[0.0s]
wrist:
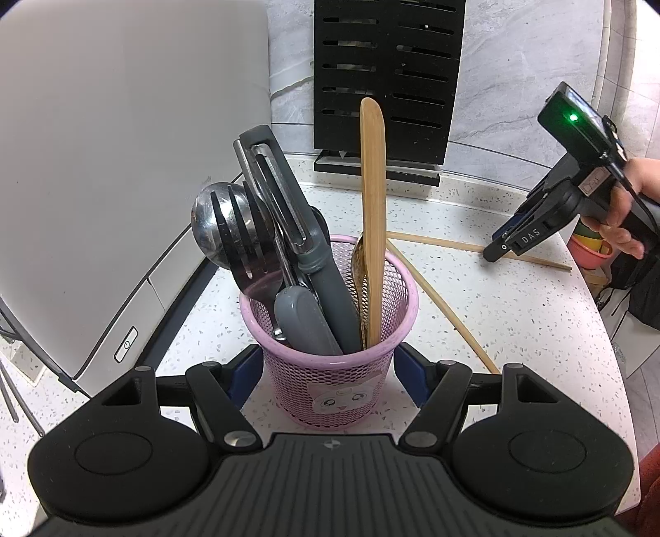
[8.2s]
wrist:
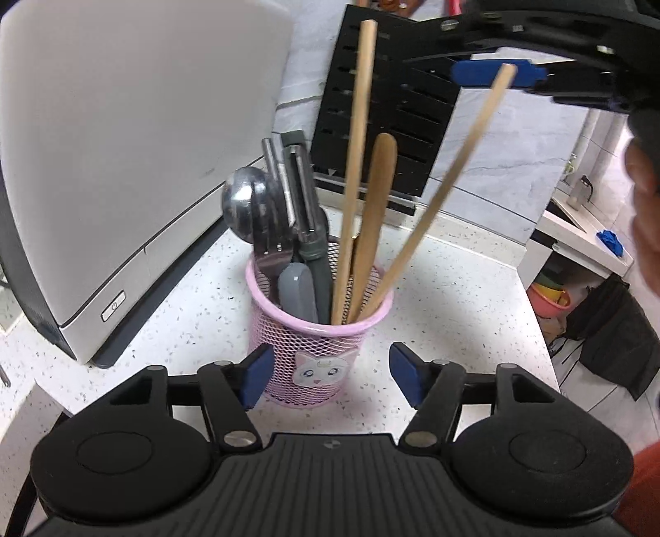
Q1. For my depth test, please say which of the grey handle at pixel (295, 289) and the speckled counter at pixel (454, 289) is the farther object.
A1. speckled counter

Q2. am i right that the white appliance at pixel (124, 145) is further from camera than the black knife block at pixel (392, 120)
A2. No

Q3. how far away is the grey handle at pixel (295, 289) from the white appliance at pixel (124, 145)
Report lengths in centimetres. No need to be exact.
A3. 14

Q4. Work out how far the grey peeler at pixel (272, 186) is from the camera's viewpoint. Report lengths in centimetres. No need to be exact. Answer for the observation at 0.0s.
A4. 14

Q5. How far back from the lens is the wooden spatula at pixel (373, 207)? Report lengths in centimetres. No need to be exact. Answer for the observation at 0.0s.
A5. 14

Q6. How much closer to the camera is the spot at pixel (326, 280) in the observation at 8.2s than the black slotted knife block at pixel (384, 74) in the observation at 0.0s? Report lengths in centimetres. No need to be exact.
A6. 11

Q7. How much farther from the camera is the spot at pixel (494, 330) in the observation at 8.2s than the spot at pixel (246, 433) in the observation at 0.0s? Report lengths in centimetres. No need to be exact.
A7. 26

